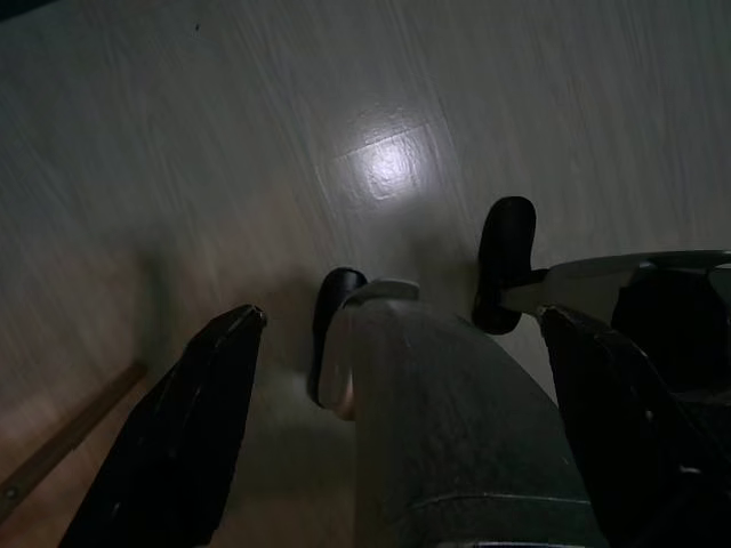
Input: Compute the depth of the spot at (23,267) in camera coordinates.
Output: About 58.0 cm.
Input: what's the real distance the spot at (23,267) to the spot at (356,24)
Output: roughly 51.4 cm
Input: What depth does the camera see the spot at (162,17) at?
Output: It's about 55.1 cm away.
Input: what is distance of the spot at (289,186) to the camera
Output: 59.5 cm, roughly.
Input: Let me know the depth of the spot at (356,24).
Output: 57.5 cm or so.
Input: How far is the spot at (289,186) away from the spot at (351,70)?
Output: My estimate is 16.5 cm.
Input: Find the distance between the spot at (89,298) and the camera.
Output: 58.9 cm.
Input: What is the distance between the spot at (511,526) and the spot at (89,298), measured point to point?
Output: Looks like 61.9 cm.
